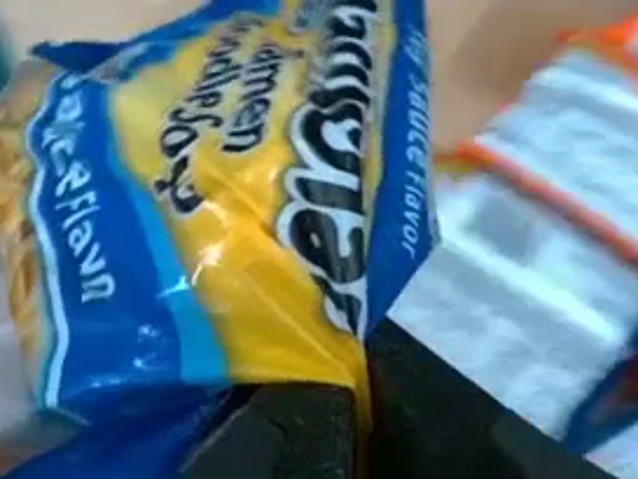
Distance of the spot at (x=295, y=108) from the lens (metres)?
About 0.107 m.

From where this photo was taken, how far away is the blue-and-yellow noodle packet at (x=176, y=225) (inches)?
About 3.9 in.

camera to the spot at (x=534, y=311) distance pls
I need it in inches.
About 12.0 in.

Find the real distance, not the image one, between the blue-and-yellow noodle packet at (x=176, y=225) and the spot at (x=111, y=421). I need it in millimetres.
About 27 mm.

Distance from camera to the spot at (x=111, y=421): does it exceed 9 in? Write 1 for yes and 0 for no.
0

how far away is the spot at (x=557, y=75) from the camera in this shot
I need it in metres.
About 0.363 m.

